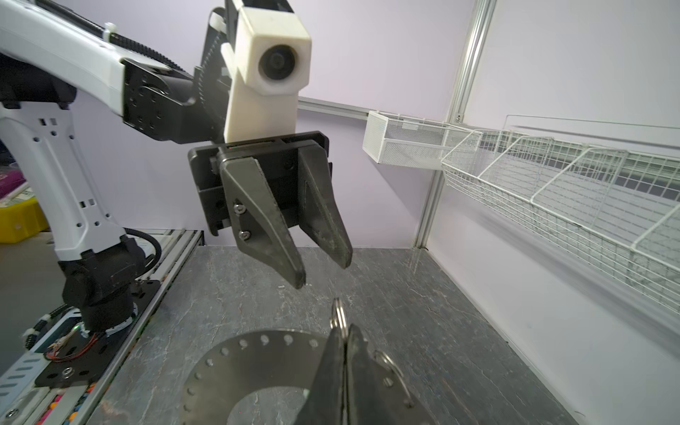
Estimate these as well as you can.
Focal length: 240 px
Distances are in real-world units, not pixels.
Measure how far the point at 257,298 and the point at 570,259 are from each other.
=> ~24.5 inches
what depth is the point at 472,359 at
=> ~18.1 inches
What's the camera depth reading for the point at 415,187?
=> ~31.8 inches
Compute the depth of the point at 330,126 in camera coordinates.
=> ~27.2 inches
Measure how far the point at 523,329 and the point at 330,126 are from each other.
=> ~25.5 inches
